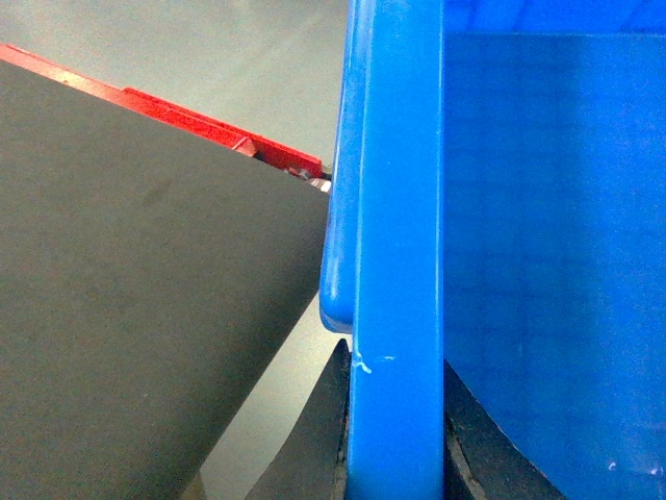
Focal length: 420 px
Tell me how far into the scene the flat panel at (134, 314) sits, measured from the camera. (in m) 0.374 m
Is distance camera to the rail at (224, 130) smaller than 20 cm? Nope
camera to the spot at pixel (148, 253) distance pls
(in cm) 41.4 cm
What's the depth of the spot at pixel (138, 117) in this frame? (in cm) 52.3 cm
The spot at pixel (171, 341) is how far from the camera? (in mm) 361 mm
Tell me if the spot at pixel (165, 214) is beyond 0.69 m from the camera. Nope
